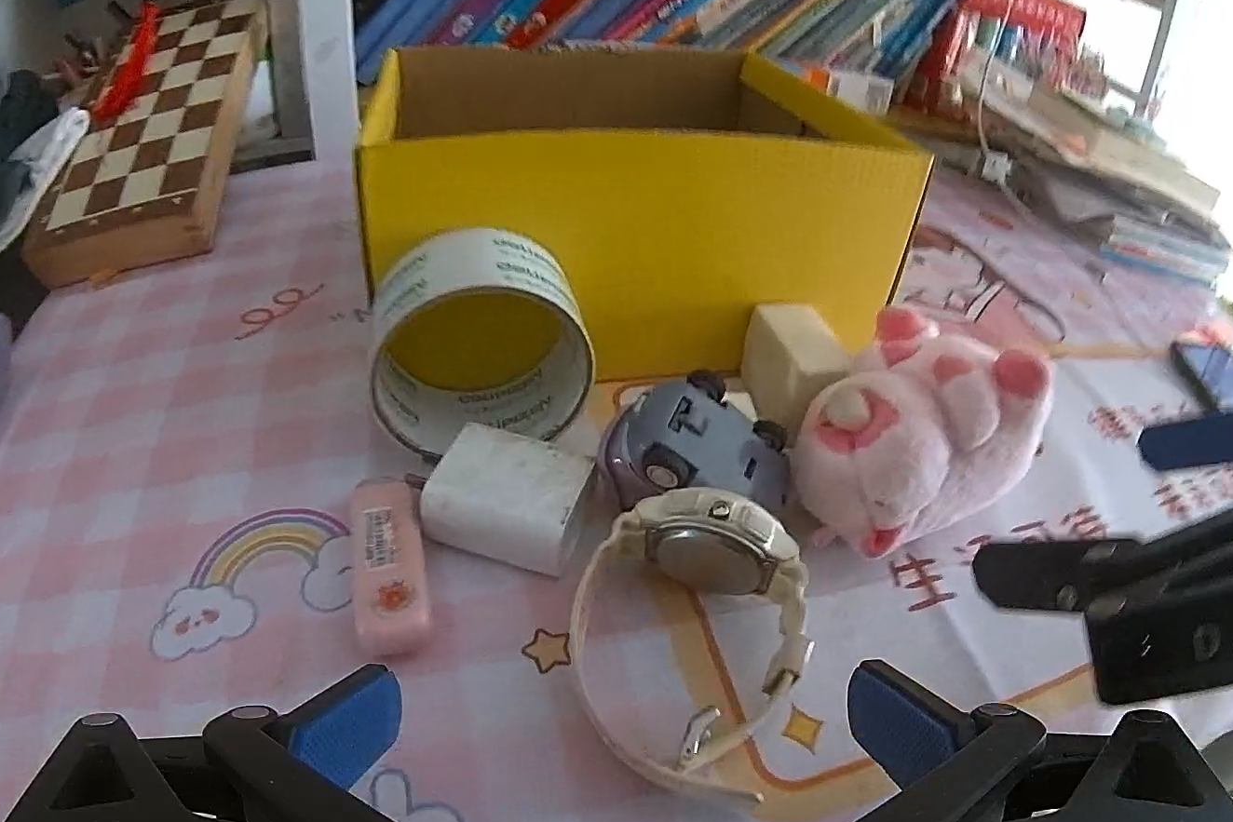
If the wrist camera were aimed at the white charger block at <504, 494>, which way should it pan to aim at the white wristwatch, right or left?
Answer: right
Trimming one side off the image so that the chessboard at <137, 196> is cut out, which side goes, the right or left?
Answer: left
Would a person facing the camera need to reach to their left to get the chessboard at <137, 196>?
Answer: no
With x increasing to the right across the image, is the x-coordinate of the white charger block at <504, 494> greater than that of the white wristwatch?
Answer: no
